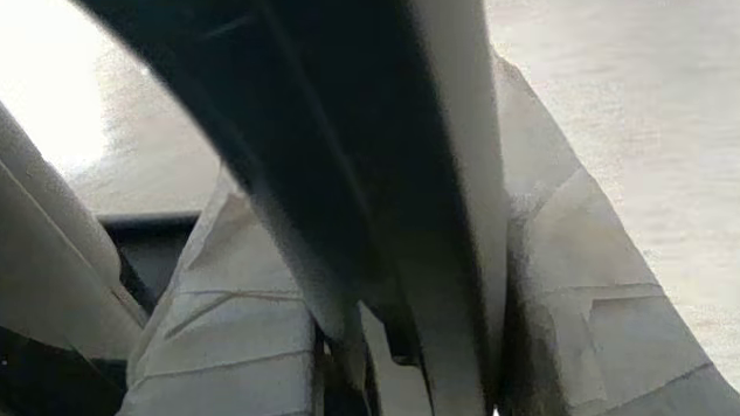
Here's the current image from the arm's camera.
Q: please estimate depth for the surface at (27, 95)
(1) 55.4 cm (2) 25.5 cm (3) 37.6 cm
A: (3)
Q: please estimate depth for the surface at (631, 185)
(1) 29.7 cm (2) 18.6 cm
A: (1)
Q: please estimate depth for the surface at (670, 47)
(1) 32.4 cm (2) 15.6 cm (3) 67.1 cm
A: (1)
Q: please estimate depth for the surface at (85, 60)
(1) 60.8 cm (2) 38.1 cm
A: (2)
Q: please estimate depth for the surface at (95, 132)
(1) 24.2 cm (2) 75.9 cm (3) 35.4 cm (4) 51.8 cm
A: (3)
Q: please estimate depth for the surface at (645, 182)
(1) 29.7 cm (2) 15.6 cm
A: (1)
